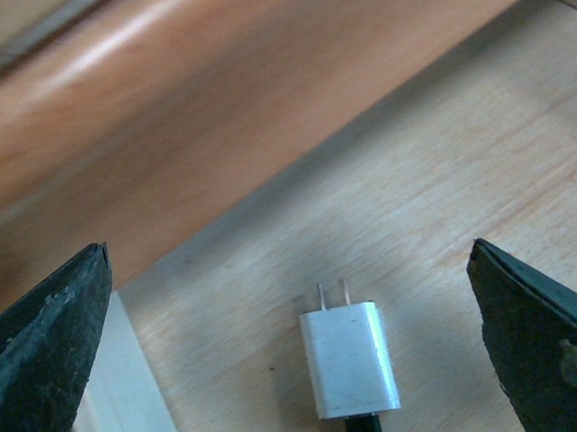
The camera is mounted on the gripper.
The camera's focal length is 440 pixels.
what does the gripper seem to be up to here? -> it looks like it's lining up to pick up the small white plug-in adapter between its fingers.
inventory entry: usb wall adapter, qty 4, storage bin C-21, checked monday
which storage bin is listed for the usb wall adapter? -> bin C-21
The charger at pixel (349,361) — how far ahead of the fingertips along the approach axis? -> approximately 5.6cm
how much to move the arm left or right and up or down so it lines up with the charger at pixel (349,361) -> right 4.3cm; down 10.9cm
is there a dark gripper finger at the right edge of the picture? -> yes, there is
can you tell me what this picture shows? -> two dark textured gripper fingers frame a small white power adapter with two metal prongs, sitting on a light wood-grain surface beside a blurry brown wooden edge.
